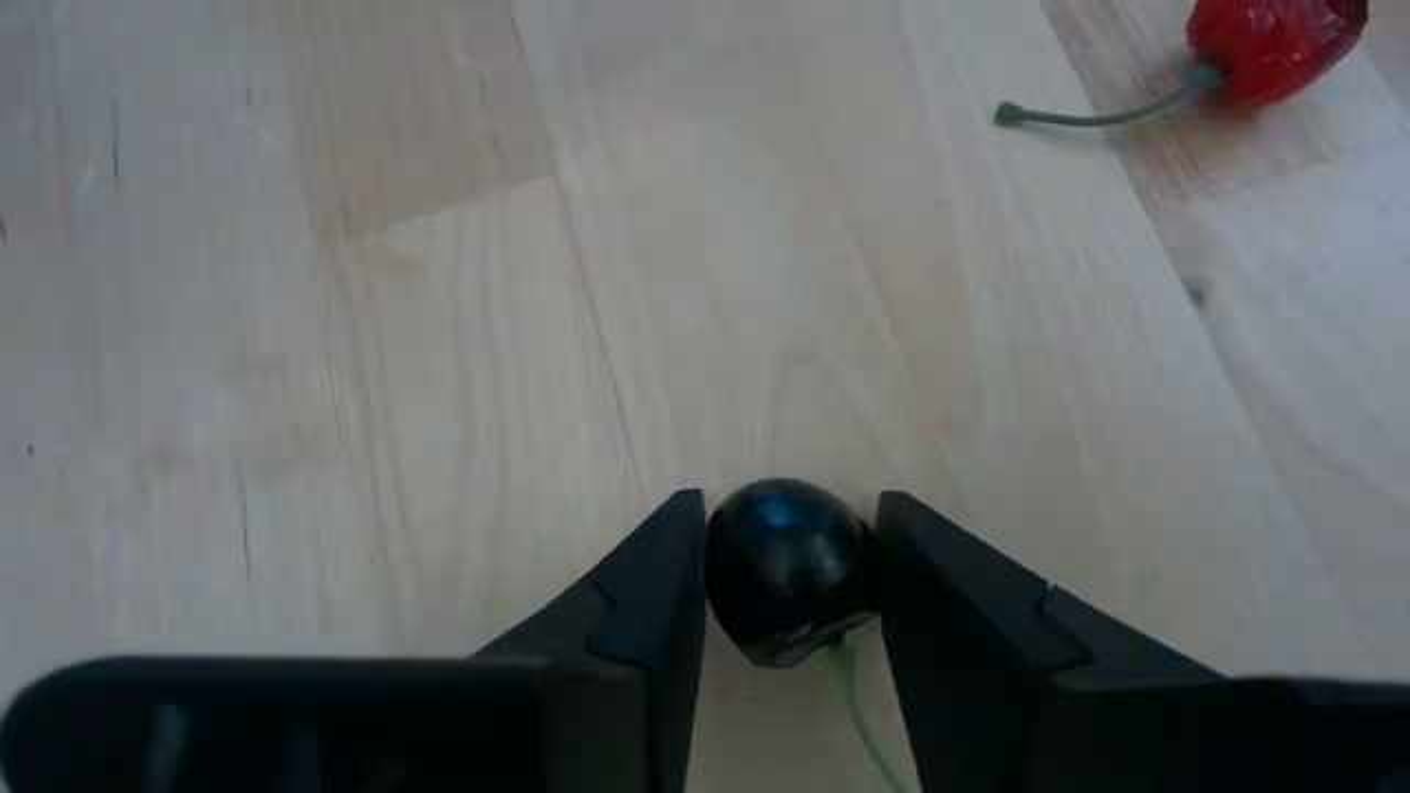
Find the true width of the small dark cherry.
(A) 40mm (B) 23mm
B
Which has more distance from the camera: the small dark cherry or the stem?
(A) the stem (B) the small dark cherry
A
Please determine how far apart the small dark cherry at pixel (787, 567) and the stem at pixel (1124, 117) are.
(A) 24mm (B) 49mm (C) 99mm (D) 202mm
C
